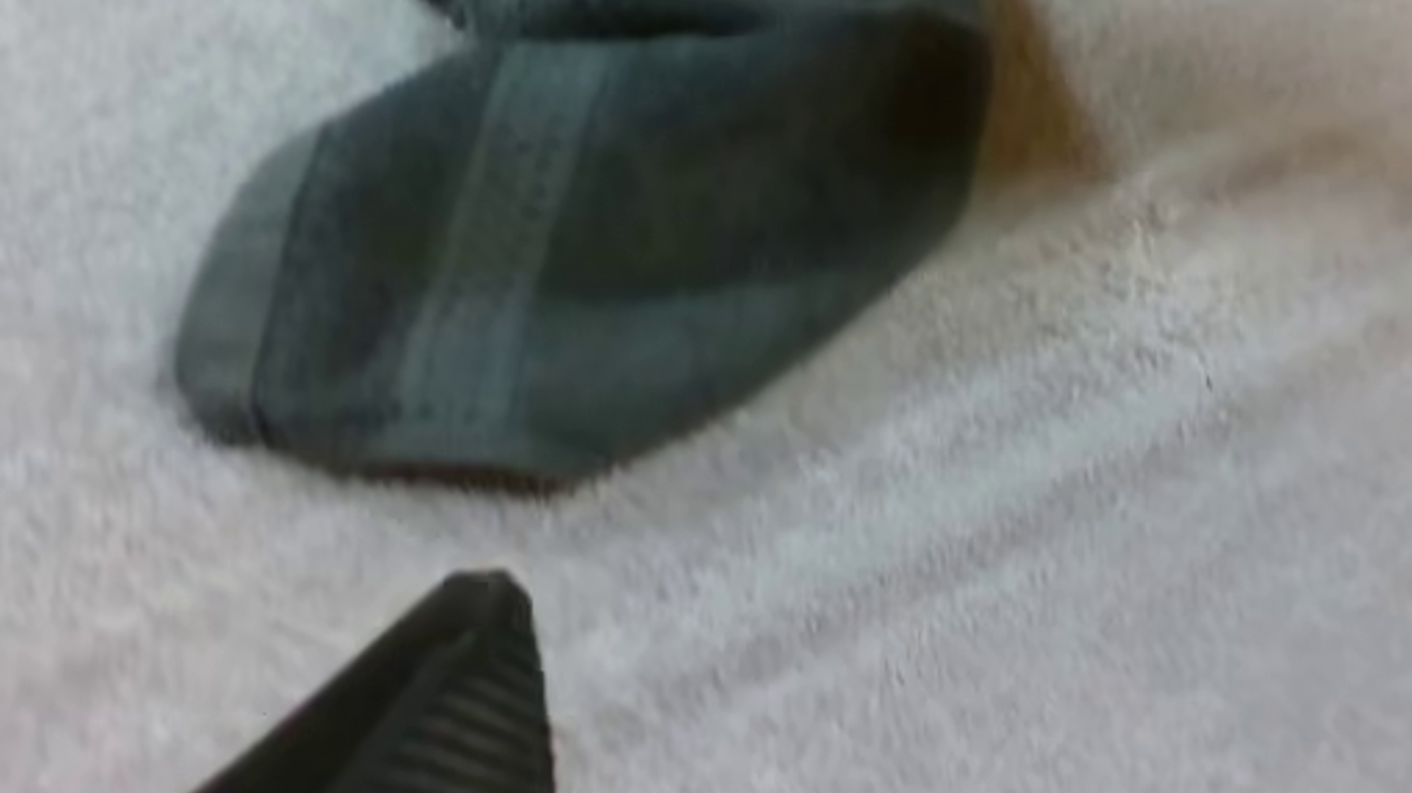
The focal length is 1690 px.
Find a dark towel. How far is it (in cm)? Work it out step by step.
Pixel: (700, 131)
Edge pixels: (366, 102), (962, 207)
Size in pixels = sqrt((962 - 366)^2 + (207 - 102)^2) = 605 px
Actual size ≈ 16.7 cm
Distance = focal length * actual size / size in pixels = 1690 * 16.7 / 605 = 46.6 cm
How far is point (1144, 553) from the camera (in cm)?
41.7
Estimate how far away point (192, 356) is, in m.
0.37
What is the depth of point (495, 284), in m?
0.39
